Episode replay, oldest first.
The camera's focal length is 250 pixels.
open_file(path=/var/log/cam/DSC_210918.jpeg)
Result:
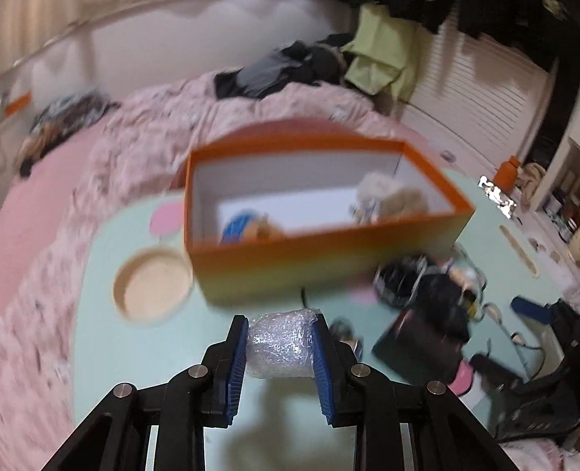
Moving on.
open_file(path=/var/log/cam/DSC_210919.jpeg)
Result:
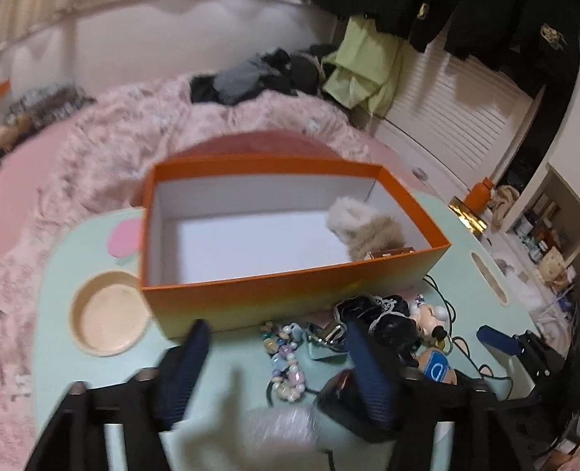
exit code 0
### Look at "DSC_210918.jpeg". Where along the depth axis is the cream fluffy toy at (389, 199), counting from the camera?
23.0 cm

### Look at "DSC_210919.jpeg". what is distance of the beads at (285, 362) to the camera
16.3 cm

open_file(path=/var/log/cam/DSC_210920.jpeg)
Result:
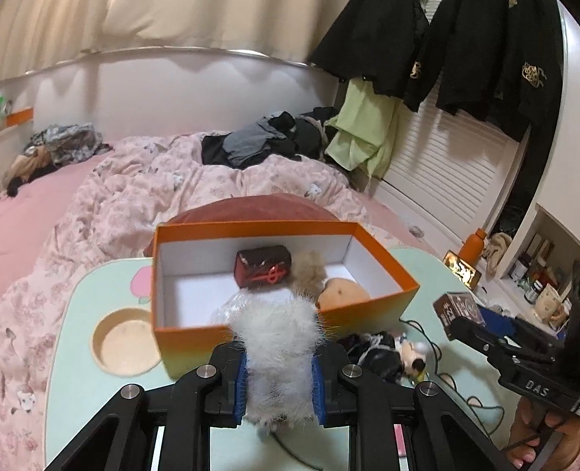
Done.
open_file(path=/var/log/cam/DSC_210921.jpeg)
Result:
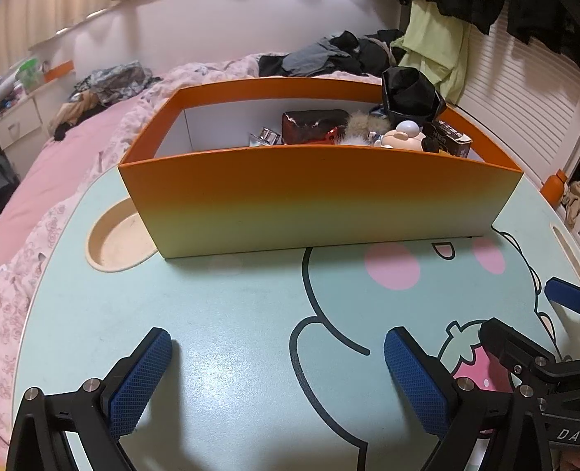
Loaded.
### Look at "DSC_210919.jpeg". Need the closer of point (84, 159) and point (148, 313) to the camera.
point (148, 313)

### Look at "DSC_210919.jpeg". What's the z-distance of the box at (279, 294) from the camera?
15.1 cm

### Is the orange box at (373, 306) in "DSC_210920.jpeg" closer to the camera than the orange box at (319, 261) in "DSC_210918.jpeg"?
no

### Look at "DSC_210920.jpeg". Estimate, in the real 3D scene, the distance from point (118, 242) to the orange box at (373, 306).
49.2 cm

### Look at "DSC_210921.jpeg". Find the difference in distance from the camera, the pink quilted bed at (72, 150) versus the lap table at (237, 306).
48.8 cm

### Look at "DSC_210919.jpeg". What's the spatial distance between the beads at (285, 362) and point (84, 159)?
74.1 cm

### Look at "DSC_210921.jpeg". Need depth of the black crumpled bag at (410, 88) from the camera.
13.2 cm

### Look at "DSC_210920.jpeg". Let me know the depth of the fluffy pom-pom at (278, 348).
9.0 cm

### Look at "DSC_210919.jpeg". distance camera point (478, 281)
27.2 cm

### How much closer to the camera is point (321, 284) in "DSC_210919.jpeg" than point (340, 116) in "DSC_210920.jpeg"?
96.7 cm

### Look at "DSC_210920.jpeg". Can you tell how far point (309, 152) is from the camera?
123.9 cm

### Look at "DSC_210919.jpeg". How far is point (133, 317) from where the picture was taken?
16.6 cm

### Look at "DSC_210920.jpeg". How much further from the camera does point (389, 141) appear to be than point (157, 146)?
16.0 cm

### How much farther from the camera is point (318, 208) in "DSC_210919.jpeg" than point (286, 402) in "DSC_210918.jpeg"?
14.9 cm

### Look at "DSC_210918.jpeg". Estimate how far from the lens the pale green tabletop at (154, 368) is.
14.3 cm

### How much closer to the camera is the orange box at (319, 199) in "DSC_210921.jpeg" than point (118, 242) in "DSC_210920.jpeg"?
32.8 cm

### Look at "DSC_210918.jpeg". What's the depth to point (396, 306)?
18.7 cm

